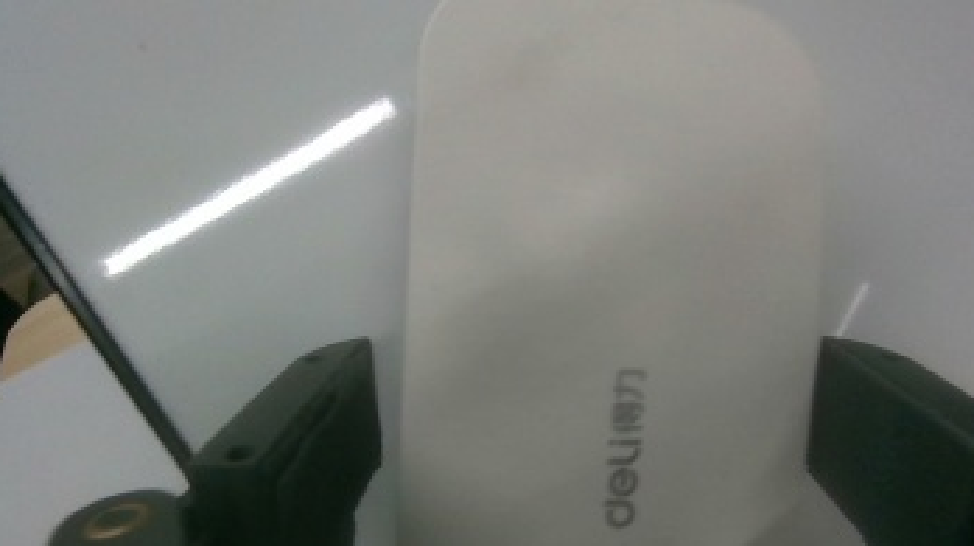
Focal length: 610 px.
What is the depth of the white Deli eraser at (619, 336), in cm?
8.9
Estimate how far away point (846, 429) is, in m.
0.09
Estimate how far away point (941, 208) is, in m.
0.12
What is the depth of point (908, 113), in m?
0.12
